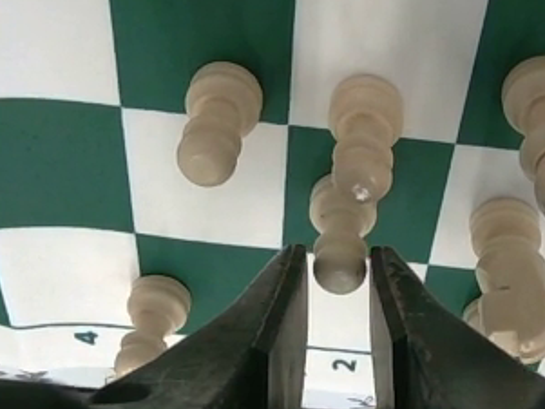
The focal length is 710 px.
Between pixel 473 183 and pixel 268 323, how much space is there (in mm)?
74

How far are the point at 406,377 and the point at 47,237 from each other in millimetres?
116

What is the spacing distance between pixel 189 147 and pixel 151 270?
0.07 meters

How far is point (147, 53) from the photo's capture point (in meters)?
0.15

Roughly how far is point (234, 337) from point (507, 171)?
0.09m

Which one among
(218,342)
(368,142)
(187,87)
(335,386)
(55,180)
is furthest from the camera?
(335,386)

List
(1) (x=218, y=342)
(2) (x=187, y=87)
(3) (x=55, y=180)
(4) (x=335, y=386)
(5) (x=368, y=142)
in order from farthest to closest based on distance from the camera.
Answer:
(4) (x=335, y=386) → (3) (x=55, y=180) → (2) (x=187, y=87) → (5) (x=368, y=142) → (1) (x=218, y=342)

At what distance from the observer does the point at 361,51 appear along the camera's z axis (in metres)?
0.14

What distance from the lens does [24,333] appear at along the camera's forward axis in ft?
0.69

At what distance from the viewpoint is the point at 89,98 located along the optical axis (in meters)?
0.16

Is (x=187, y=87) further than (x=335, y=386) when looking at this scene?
No

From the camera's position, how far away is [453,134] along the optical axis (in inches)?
5.98

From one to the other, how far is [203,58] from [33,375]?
13.1 cm

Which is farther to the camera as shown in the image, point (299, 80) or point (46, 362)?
point (46, 362)

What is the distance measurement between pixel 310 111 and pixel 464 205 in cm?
4.4

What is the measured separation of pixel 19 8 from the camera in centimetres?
14.5

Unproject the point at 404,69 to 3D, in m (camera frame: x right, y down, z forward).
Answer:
(0.027, -0.028, 0.143)

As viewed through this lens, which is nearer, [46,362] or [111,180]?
[111,180]

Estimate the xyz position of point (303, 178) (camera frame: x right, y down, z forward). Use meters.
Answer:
(0.007, -0.006, 0.165)

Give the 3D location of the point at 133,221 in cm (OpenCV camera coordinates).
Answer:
(-3.4, 0.4, 18.0)

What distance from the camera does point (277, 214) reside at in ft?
0.57

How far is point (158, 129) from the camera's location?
16.1 cm

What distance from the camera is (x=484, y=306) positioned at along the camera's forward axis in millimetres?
145
